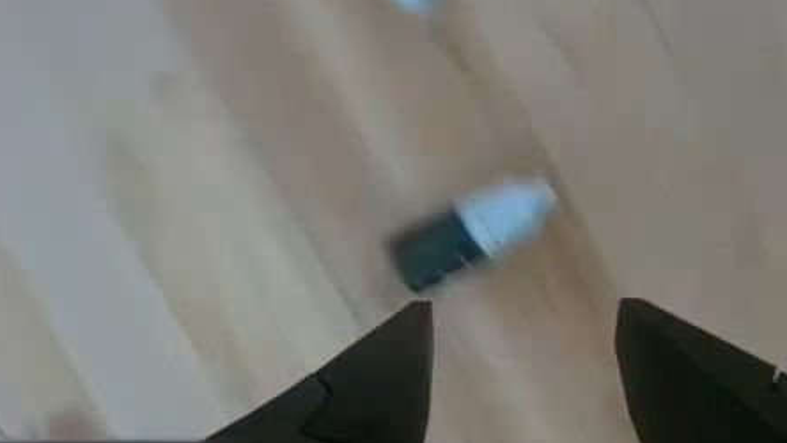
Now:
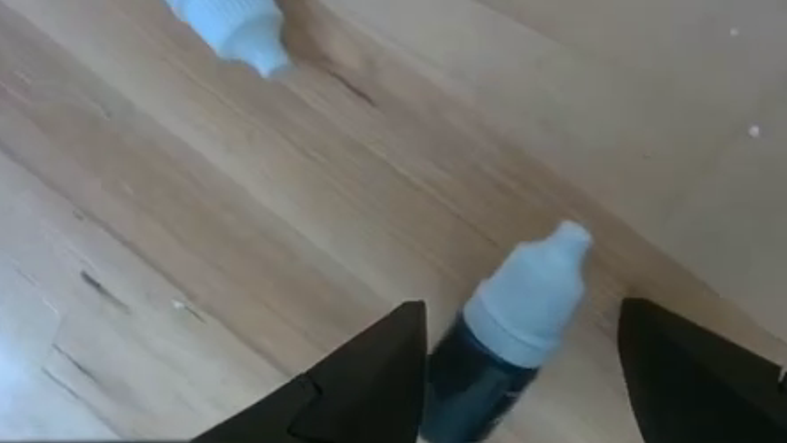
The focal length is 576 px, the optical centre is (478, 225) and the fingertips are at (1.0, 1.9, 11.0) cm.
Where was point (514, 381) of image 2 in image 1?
[469, 251]
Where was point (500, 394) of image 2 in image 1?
[456, 256]
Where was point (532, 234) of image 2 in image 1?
[516, 172]
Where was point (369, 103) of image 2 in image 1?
[462, 67]
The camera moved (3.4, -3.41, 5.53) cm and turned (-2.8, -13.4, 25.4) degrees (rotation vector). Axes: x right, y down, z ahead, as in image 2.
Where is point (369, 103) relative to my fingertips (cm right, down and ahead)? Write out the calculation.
Same point in image 1: (462, 67)
Lens distortion: small
Without the rotation = (462, 67) rotated by (2.8, 13.4, -25.4) degrees = (520, 29)
Shift in x = 520 - 369 = 151 px
Pixels from centre = 520 - 478 = 42 px
Depth = (focal length · move right - pixels from centre · move ahead) / shift = (576 · 3.4 - 42 · 5.53) / 151 = (1958.4 - 232.26) / 151 = 1726.14 / 151 = 11.4 cm
Right of the camera = (x - centre x) · depth / focal length = (369 - 478) · 11.4 / 576 = -2.2 cm
Down from the camera = (y - centre y) · depth / focal length = (103 - 225) · 11.4 / 576 = -2.4 cm
Offset = (right, down, depth) - fingertips = (-2.2, -2.4, 11.4) - (1.0, 1.9, 11.0) = (-3.2, -4.3, 0.4) cm
Between the fingers? no
